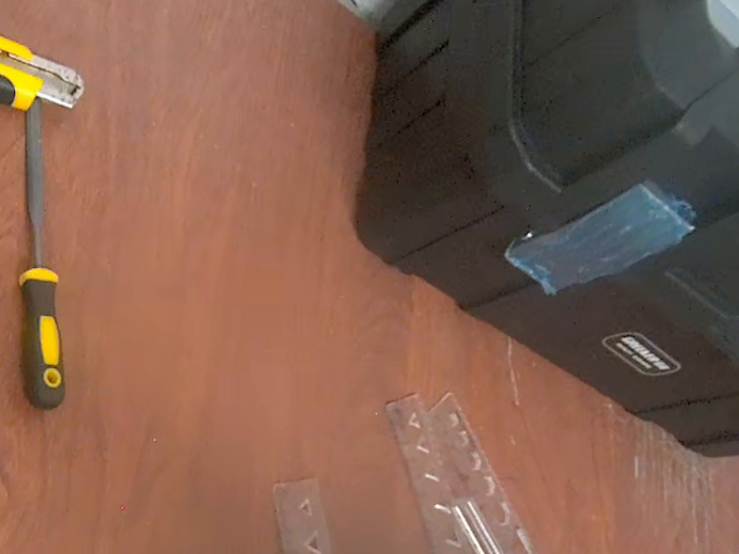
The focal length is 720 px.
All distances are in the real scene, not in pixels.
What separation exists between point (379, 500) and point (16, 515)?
0.221 m

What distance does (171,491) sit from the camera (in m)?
0.332

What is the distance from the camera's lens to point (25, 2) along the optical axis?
1.198 ft

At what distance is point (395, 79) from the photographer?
1.756 feet

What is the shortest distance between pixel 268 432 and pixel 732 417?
38.7cm

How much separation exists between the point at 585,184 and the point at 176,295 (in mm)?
210

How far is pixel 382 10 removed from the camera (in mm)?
590

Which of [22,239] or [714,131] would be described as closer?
[22,239]

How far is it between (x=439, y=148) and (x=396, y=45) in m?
0.125

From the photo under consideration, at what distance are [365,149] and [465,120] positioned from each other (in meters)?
0.092

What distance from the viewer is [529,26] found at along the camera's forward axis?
460mm

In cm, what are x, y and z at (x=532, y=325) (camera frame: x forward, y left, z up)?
(55.6, -10.0, -3.4)

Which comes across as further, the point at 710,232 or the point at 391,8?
the point at 391,8

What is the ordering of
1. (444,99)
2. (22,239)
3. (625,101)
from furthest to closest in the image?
(444,99)
(625,101)
(22,239)

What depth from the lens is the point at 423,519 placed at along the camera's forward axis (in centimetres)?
45.1

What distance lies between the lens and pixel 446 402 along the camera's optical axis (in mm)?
500

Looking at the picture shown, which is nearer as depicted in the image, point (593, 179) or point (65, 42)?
point (65, 42)

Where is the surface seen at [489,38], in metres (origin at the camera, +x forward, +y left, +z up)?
(0.468, -0.055, 0.118)

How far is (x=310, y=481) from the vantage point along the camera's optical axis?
0.399 meters

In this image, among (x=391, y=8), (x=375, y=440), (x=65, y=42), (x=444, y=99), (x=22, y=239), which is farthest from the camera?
(x=391, y=8)

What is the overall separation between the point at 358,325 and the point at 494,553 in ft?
0.524

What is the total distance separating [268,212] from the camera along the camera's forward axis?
1.452ft

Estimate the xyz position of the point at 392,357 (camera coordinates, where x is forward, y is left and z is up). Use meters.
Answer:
(0.479, -0.012, -0.048)
